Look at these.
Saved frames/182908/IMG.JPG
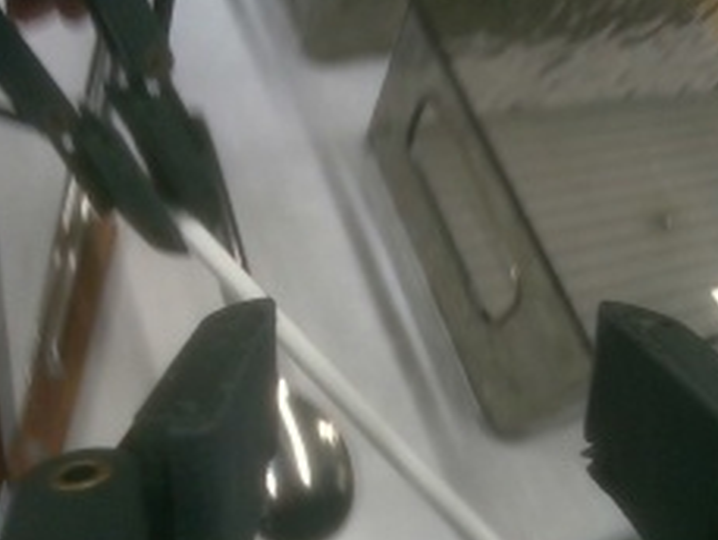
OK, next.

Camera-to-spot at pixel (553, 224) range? Approx. 12.0 inches
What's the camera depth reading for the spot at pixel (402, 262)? Approx. 10.9 inches
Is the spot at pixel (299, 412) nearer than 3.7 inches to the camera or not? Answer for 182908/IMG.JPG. Nope
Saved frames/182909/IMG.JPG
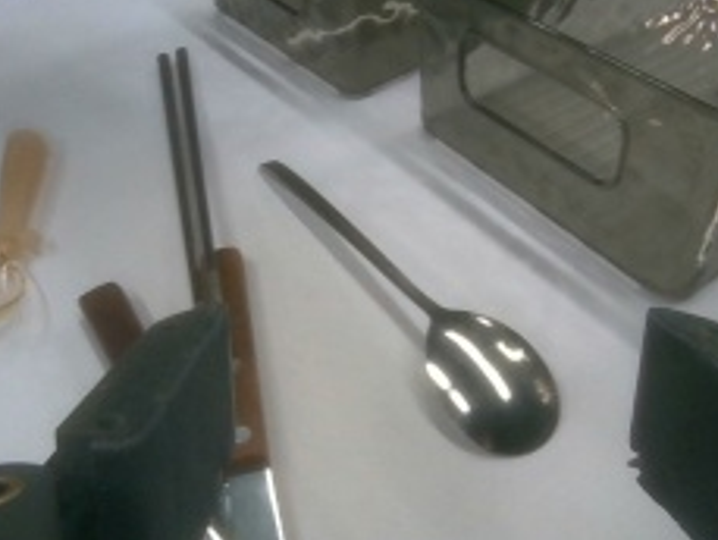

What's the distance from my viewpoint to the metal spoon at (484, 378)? Approx. 8.4 inches
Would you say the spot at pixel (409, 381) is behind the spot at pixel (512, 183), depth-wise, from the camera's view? Nope
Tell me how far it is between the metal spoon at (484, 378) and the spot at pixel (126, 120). Approx. 9.4 inches
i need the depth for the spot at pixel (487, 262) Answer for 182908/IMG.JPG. Approx. 9.2 inches
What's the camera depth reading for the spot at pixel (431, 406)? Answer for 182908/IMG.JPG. Approx. 9.8 inches
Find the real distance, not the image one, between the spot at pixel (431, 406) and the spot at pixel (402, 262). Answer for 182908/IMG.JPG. Approx. 2.4 inches
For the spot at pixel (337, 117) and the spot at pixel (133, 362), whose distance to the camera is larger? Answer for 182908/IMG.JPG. The spot at pixel (337, 117)
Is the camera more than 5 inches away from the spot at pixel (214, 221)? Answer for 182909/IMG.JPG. Yep
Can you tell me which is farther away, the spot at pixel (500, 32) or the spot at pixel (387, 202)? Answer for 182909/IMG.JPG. The spot at pixel (387, 202)
